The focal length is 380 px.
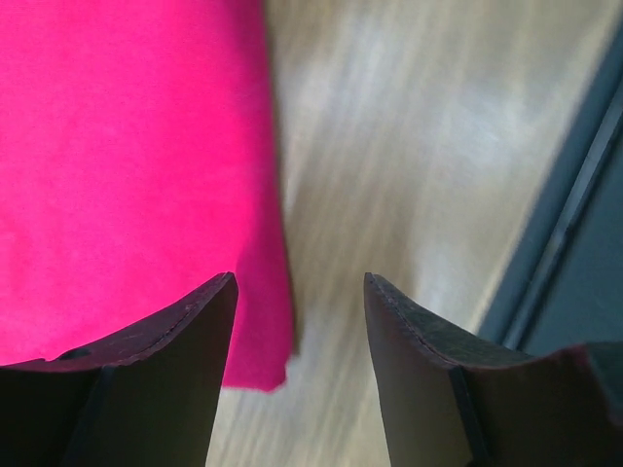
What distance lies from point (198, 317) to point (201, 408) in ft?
0.088

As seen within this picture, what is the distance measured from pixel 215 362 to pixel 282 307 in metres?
0.060

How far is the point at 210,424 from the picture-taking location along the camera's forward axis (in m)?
0.116

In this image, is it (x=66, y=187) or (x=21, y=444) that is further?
(x=66, y=187)

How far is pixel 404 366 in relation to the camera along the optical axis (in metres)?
0.087

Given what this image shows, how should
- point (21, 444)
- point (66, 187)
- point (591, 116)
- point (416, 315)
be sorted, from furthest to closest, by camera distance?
point (66, 187) > point (591, 116) > point (416, 315) > point (21, 444)

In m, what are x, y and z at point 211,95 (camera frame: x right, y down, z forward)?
(-0.044, -0.061, 0.162)

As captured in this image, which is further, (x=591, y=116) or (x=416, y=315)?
(x=591, y=116)

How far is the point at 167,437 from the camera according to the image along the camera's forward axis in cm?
8.2

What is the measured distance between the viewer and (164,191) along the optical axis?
0.172 m

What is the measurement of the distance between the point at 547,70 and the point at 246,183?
131 mm

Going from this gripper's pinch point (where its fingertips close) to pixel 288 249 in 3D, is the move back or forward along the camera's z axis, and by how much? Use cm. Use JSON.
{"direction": "forward", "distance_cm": 2.7}

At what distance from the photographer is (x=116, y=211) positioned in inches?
6.93

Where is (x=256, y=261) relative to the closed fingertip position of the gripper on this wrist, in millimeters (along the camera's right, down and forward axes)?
(-20, -6, 23)

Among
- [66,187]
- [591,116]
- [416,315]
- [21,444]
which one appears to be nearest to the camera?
[21,444]

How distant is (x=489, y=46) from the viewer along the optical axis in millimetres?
152

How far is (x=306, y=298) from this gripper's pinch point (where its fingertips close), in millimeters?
32

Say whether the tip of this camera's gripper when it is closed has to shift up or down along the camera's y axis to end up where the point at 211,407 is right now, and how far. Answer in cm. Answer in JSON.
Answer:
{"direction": "down", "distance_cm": 3.5}

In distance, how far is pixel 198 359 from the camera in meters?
0.103

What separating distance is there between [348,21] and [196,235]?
0.114m

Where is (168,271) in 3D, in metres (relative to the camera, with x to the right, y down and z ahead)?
(-0.068, 0.015, 0.177)

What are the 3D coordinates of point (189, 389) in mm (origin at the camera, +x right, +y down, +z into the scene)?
(-32, 38, 96)

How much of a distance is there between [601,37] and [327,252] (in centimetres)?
13.8

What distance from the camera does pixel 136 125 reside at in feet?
0.554

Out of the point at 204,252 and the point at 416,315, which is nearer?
the point at 416,315

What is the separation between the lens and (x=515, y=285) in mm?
166
